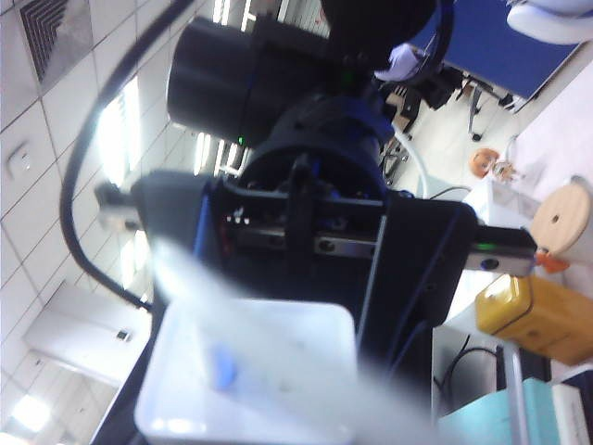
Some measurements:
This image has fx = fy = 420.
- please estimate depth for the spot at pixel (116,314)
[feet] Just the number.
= 11.8
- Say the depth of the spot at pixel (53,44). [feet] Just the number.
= 7.9
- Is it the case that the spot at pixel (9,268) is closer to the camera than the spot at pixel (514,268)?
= no
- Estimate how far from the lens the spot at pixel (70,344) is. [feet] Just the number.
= 11.2
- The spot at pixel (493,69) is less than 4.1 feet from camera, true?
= no
